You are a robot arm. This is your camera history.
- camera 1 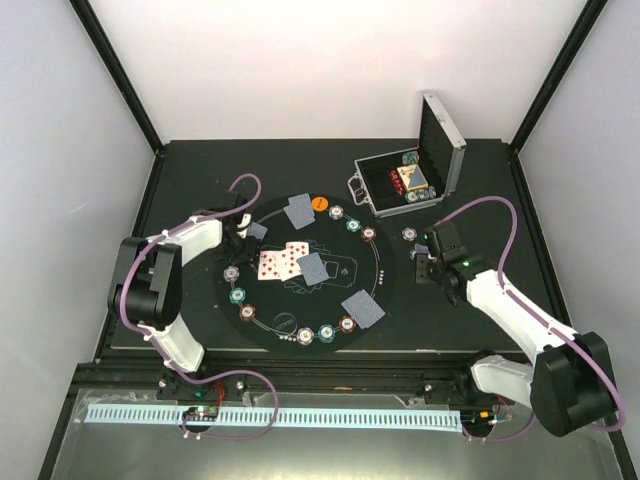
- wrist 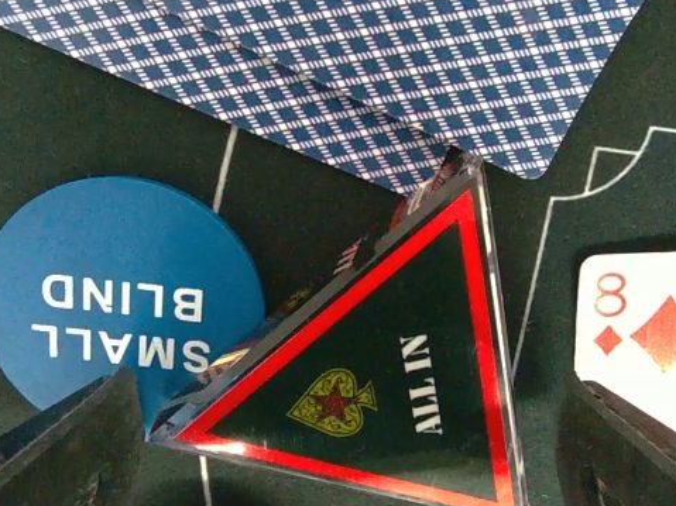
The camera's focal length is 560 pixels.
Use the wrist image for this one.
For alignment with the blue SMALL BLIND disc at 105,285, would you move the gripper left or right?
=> left
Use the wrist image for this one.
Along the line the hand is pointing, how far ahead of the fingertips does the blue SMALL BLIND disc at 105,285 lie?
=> 0.007 m
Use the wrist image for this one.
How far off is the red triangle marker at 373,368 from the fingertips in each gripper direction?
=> 0.004 m to the right, 0.011 m up and 0.003 m back
